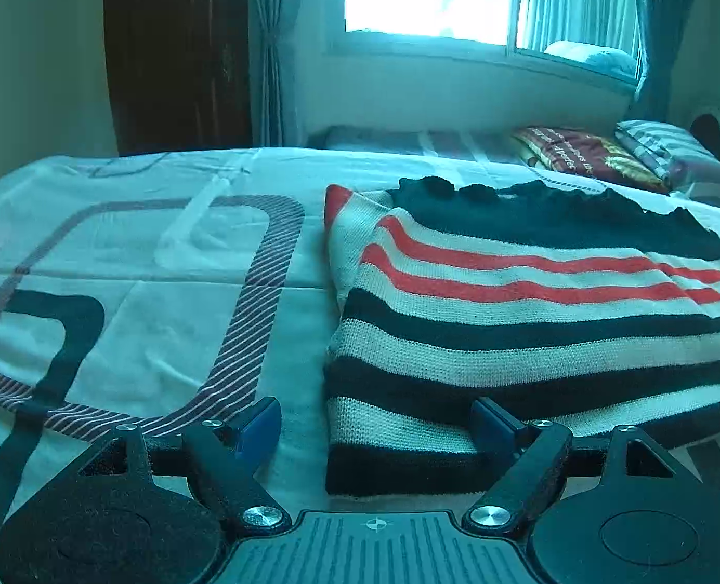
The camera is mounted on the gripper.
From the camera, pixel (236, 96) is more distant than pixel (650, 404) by 149 centimeters.
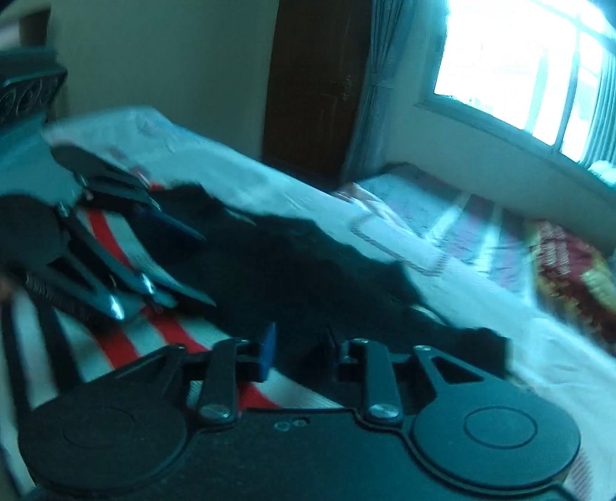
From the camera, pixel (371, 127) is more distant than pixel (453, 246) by 60 centimeters.
